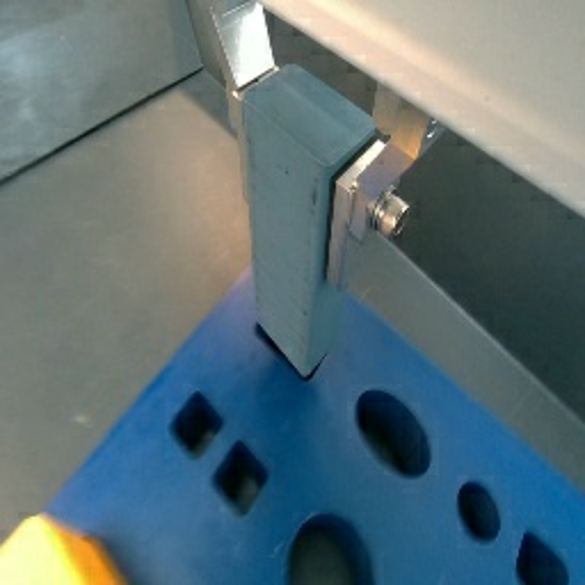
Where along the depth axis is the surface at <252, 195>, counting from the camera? Close to 13.9 centimeters.
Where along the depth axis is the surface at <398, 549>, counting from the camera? Close to 17.4 centimeters.
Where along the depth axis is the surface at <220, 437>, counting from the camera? Close to 19.3 centimeters.
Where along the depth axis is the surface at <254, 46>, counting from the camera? Close to 12.2 centimeters.
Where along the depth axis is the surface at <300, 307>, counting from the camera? Close to 15.0 centimeters.
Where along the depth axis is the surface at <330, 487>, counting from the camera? Close to 18.5 centimeters.
